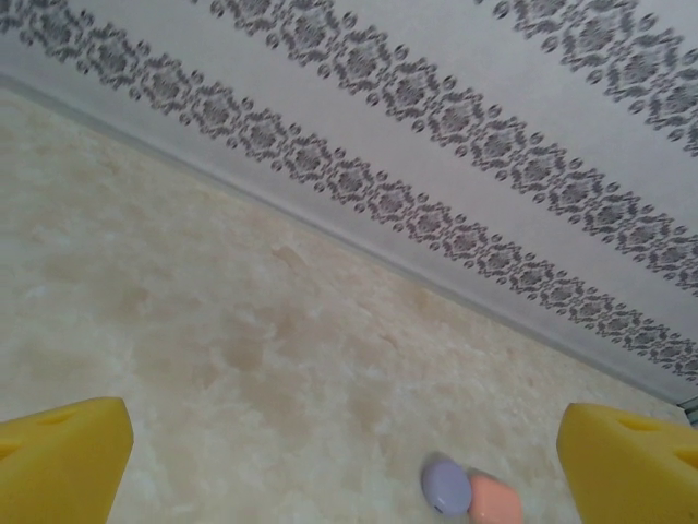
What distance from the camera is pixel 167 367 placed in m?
0.361

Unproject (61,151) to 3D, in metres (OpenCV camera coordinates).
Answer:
(-0.294, -0.120, 0.446)

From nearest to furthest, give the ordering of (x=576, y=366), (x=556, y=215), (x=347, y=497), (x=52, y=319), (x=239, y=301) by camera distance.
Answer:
(x=52, y=319) → (x=347, y=497) → (x=239, y=301) → (x=556, y=215) → (x=576, y=366)

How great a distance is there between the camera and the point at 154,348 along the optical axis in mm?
366

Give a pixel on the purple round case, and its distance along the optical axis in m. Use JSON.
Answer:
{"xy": [446, 485], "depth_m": 0.396}

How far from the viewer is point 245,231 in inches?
19.75

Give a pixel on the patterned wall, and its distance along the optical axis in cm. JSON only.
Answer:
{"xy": [458, 131], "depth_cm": 48.2}

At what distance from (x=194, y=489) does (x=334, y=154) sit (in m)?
0.376

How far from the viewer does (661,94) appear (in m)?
0.431

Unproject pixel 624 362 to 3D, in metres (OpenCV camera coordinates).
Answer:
(0.479, 0.165, 0.719)

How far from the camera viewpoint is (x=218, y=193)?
1.698 ft

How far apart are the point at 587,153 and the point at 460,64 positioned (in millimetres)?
181

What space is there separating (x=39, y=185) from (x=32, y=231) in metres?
0.060

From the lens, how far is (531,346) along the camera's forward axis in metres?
0.633

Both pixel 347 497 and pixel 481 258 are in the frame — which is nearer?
pixel 347 497

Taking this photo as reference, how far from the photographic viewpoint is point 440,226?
1.881ft

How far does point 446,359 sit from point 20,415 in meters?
0.424

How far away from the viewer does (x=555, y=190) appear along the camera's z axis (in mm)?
518

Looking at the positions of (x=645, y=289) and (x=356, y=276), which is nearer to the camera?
(x=356, y=276)
